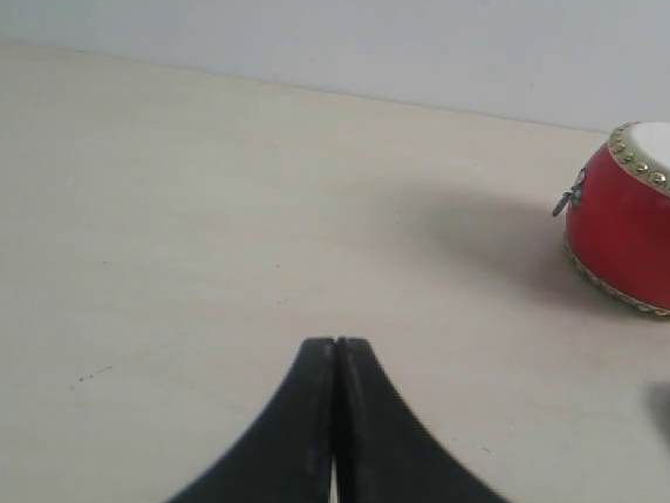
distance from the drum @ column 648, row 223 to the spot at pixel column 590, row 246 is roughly 5 cm
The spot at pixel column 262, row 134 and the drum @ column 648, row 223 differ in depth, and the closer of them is the drum @ column 648, row 223.
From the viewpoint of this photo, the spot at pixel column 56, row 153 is 49 cm away.
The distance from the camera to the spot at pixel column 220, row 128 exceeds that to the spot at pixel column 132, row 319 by 21 cm.
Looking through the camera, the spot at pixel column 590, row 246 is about 43 cm away.
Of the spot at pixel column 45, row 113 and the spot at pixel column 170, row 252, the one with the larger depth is the spot at pixel column 45, row 113.
